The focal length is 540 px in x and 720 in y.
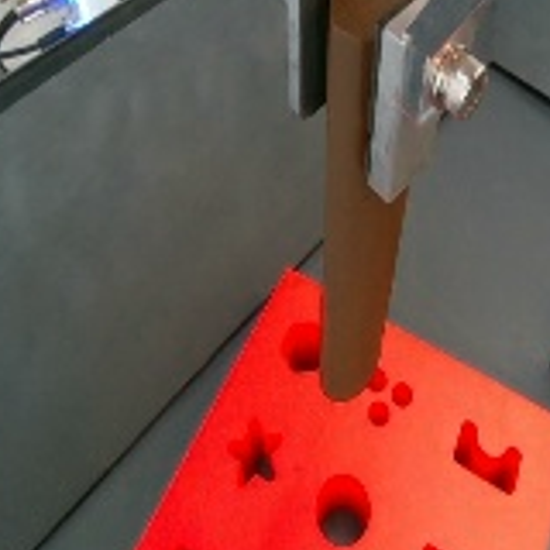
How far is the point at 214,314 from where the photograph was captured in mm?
466

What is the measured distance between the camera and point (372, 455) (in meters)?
0.367

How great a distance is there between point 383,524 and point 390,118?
27.1cm

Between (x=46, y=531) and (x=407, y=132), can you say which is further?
(x=46, y=531)

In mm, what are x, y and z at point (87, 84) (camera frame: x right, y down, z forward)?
(-141, -109, 413)

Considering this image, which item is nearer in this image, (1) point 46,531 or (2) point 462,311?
(1) point 46,531

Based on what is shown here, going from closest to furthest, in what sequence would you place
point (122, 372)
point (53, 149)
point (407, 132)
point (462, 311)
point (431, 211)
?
point (407, 132) < point (53, 149) < point (122, 372) < point (462, 311) < point (431, 211)

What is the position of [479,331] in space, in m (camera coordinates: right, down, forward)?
(0.178, 0.037, 0.457)

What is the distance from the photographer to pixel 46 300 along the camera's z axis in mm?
407

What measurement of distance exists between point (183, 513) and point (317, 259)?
0.218 m

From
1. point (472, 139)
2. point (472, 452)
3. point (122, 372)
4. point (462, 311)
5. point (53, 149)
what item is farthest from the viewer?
point (472, 139)

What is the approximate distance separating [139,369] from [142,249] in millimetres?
71

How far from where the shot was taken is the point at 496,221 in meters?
0.510

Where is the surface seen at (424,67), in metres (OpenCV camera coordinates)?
(0.032, -0.034, 0.112)

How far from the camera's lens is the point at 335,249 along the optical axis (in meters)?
0.182

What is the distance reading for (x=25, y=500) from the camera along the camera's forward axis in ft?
1.333

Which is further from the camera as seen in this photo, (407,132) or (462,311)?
(462,311)

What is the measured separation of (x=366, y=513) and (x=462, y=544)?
0.216 feet

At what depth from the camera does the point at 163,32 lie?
17.22 inches

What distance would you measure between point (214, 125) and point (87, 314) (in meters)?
0.153

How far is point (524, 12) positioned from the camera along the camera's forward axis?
586 mm

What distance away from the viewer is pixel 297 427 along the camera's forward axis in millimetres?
382

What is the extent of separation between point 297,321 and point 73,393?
171 millimetres
